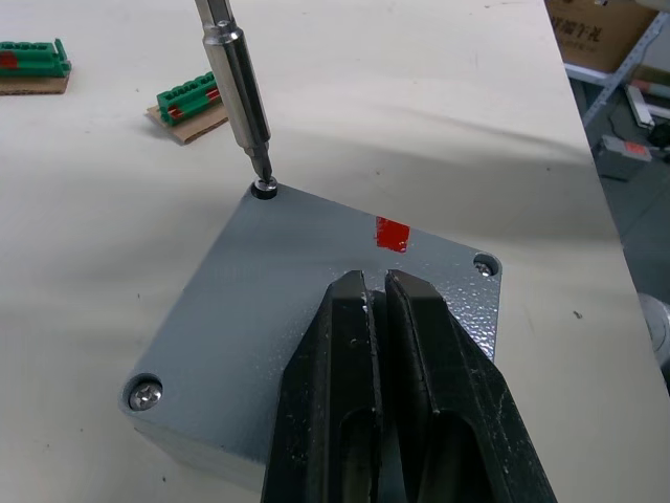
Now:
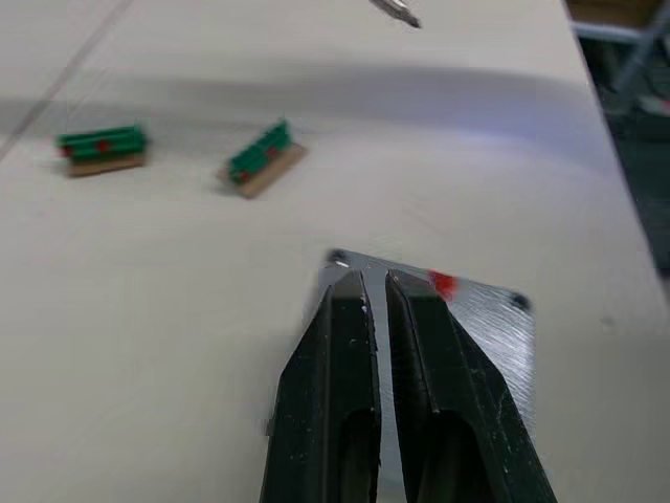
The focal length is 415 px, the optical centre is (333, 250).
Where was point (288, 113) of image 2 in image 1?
hidden
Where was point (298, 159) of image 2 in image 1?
hidden
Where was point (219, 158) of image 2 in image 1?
[152, 95]
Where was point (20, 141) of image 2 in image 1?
out of view
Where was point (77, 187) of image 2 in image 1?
out of view
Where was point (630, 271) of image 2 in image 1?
[604, 266]
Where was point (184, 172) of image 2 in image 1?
[109, 105]
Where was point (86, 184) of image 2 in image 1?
out of view
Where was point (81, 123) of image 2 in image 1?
out of view
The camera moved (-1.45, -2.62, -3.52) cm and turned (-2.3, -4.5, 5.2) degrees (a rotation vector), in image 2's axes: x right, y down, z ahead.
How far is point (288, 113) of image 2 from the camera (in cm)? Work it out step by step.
In image 1: hidden, so can't triangulate
Depth by eye ≈ 29.4 cm
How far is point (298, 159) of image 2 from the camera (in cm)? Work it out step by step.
In image 1: hidden, so can't triangulate
Depth by eye ≈ 26.9 cm
